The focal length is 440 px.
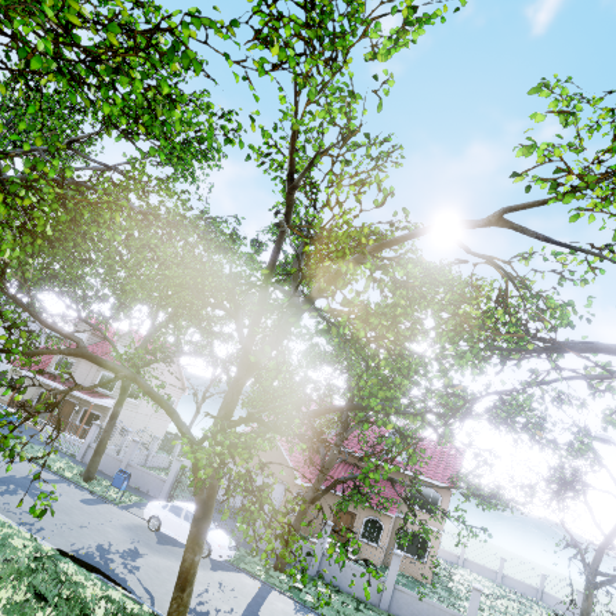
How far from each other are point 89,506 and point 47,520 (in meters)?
3.64

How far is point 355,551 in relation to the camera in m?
6.13

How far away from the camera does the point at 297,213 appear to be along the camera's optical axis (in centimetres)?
1853

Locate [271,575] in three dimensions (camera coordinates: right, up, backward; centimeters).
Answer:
(-161, -1188, -1984)

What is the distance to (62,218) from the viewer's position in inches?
207

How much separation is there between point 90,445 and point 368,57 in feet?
98.4

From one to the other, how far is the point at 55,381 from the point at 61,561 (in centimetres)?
2428

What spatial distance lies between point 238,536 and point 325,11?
22.0m

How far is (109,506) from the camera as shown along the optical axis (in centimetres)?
2141

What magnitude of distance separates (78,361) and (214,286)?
2984 cm

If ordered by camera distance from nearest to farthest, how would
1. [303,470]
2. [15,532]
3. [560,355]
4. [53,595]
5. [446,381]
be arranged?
[446,381] < [560,355] < [53,595] < [15,532] < [303,470]

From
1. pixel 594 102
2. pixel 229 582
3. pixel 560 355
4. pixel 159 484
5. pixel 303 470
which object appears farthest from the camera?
pixel 303 470

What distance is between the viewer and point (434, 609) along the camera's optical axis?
20.2 meters

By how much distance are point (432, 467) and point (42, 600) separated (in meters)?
26.7

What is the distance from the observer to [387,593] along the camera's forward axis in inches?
821

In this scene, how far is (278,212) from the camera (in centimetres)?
1915

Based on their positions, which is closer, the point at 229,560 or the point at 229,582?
the point at 229,582

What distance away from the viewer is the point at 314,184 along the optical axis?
35.9 ft

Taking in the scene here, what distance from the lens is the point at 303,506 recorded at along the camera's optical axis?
715 centimetres

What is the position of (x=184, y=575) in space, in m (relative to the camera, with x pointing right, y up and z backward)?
(-2.81, -6.09, -10.20)

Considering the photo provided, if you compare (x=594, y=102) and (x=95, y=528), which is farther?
(x=95, y=528)

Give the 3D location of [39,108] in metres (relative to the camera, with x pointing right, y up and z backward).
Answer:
(-7.14, 5.33, -11.81)

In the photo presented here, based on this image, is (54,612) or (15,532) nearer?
(54,612)
